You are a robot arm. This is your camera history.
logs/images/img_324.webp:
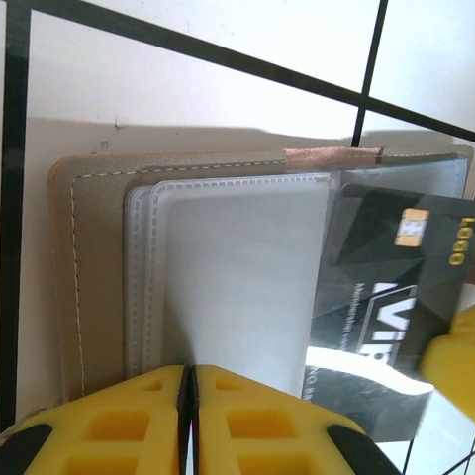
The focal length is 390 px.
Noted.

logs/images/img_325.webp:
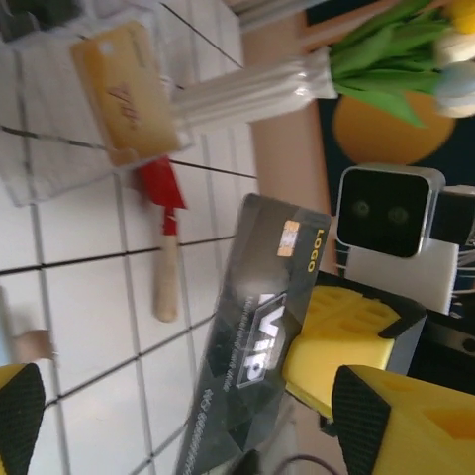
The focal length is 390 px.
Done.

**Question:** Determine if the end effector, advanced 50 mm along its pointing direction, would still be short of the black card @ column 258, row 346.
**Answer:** Nope

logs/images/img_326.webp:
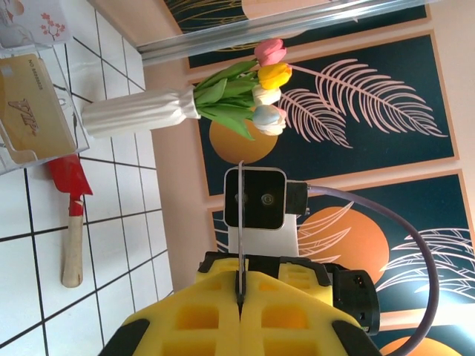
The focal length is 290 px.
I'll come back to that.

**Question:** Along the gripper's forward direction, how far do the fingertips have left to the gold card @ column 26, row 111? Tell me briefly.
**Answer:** Roughly 189 mm.

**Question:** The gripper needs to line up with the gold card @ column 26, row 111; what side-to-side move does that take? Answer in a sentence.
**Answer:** I'd say 190 mm to the left.

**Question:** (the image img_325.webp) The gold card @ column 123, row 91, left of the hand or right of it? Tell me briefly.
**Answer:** Left, that's it.

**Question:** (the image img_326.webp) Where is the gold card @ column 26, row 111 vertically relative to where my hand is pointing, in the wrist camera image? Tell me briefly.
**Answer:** Should be 12 mm up.

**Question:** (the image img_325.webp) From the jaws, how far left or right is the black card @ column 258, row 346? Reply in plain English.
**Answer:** For the black card @ column 258, row 346: 23 mm to the right.

